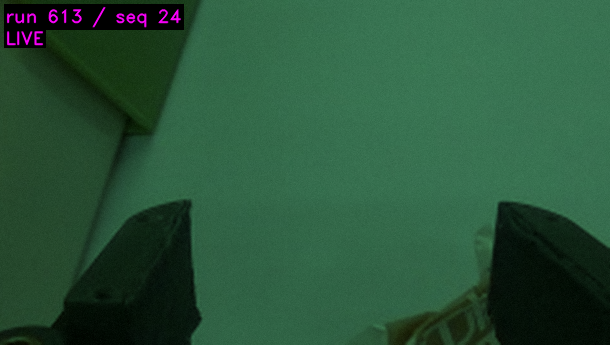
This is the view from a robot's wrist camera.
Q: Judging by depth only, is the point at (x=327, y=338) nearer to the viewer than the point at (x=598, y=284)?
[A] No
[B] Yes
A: [A]
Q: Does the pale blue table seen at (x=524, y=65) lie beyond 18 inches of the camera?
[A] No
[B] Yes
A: [A]
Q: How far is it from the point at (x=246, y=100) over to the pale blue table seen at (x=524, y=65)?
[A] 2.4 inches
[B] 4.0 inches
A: [B]
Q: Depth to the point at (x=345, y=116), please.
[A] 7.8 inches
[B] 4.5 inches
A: [A]
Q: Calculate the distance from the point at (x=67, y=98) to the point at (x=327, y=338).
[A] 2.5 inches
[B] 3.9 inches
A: [B]
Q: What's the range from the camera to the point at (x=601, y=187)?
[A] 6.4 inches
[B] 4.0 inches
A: [A]
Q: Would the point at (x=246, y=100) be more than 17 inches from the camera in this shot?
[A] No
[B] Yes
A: [A]
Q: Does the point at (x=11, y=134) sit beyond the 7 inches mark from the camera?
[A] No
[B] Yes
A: [A]
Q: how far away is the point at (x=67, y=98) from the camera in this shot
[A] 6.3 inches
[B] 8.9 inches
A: [A]
